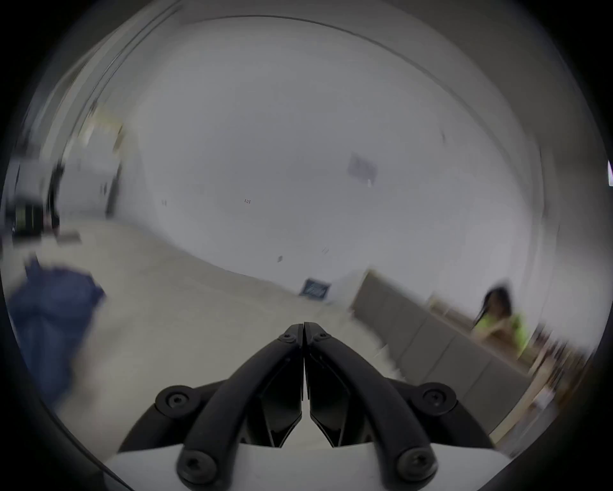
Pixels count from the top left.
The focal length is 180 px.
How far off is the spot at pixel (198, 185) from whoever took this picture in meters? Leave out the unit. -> 1.075
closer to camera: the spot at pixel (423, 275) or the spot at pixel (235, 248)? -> spot at pixel (235, 248)
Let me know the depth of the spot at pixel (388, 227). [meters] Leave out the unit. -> 1.292
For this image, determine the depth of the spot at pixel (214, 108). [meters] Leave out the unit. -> 1.017
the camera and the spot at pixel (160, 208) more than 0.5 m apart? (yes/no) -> yes
